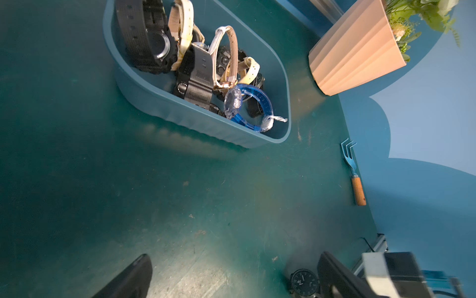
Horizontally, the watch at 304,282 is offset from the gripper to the right.
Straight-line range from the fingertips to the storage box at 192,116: 13.7cm.
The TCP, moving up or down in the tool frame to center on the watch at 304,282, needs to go 19.5cm down.
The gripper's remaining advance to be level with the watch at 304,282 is 8.9cm.
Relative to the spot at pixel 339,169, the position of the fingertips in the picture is lower.
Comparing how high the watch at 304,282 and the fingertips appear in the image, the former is lower.
